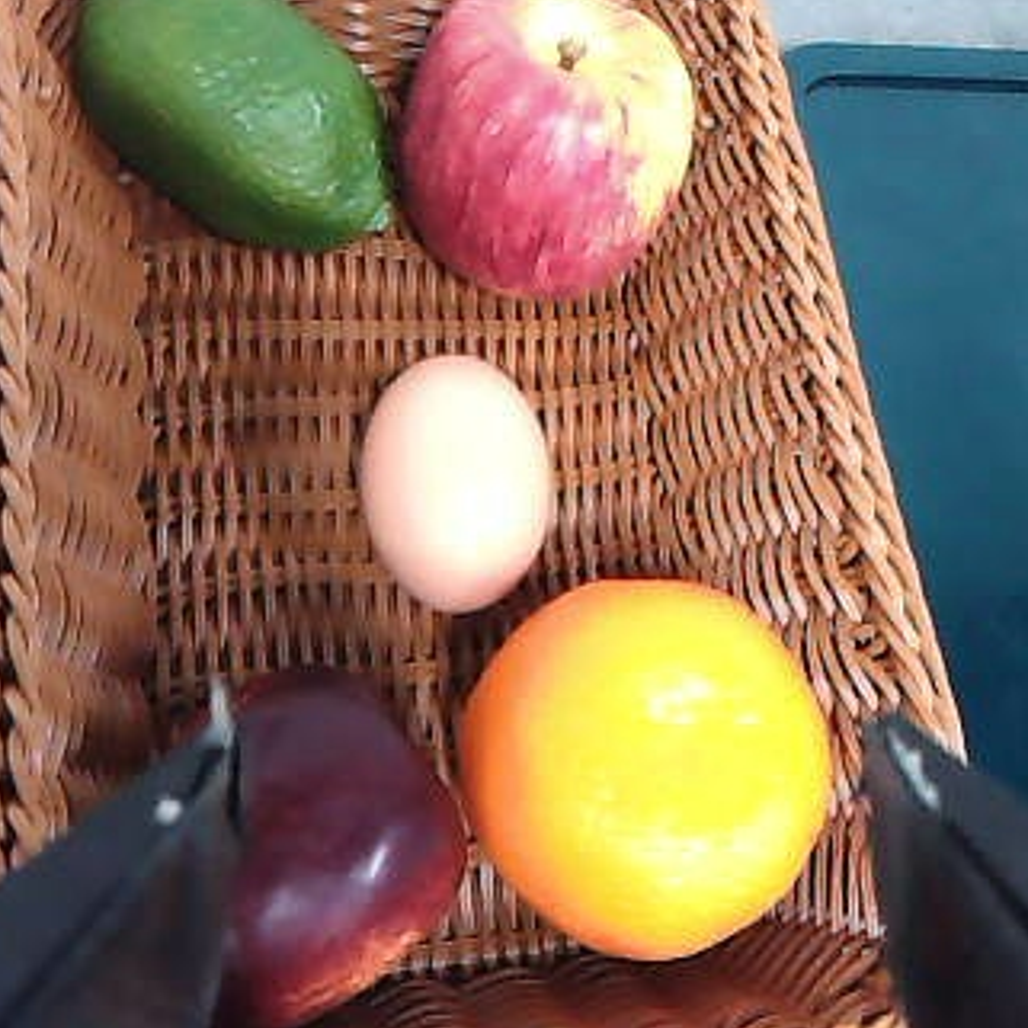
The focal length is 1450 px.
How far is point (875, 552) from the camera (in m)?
0.325
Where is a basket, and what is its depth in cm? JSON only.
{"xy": [168, 382], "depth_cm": 35.3}
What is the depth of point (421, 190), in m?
0.354
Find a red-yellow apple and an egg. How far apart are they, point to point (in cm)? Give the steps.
Red-yellow apple: at (546, 129), depth ≈ 32.9 cm
Egg: at (453, 462), depth ≈ 32.3 cm
Offset across the image ≈ 7.8 cm
Depth offset = 32.9 − 32.3 = 0.6 cm
Distance = √(offset across the image² + depth offset²) = √(7.8² + 0.6²) = 7.8 cm
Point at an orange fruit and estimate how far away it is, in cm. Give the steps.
Position in the image: (645, 770)
Edge pixels: (517, 632), (779, 895)
Apparent size = √((779 − 517)² + (895 − 632)²) = 371 px
True size ≈ 7.4 cm
Distance from the camera = focal length × true size / apparent size = 1450 × 7.4 / 371 = 28.9 cm
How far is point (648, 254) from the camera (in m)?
0.397
